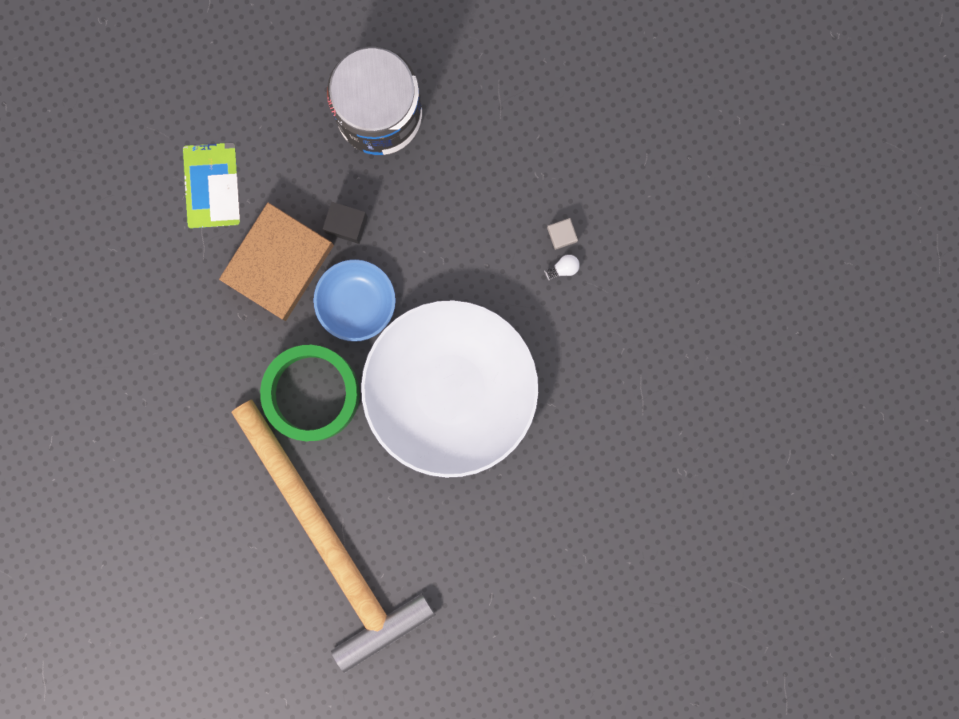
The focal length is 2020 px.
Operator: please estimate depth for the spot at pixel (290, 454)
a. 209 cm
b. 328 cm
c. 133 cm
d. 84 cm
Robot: a
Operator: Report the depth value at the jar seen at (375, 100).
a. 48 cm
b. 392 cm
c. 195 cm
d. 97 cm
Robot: c
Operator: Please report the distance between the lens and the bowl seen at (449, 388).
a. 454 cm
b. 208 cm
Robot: b
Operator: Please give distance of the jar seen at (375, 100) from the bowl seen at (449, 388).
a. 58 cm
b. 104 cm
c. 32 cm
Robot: c
